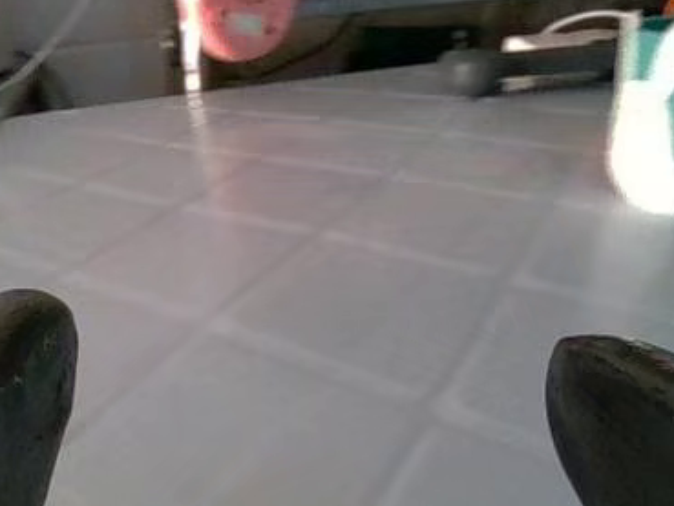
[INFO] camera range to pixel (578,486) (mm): 98
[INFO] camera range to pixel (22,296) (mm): 90
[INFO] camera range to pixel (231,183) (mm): 508
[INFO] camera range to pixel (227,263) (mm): 384
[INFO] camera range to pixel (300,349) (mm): 300
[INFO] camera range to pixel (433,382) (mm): 275
